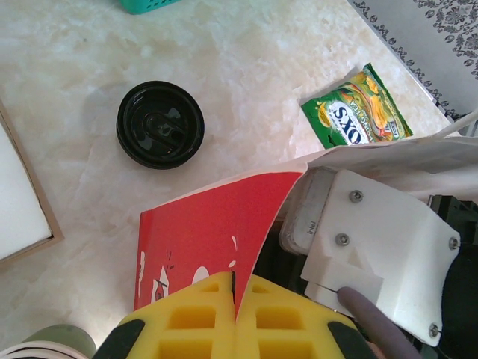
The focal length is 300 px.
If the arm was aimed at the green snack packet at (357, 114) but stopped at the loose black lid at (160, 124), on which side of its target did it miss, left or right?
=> left
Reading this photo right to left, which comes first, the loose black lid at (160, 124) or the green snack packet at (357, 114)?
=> the green snack packet
